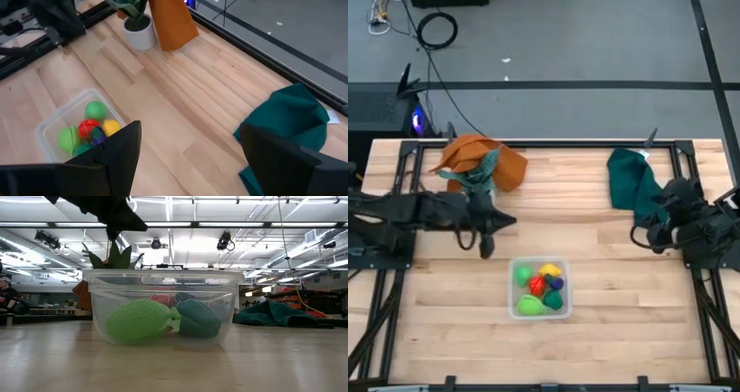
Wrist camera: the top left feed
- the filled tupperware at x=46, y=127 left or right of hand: Left.
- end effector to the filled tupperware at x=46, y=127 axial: 27.3 centimeters.
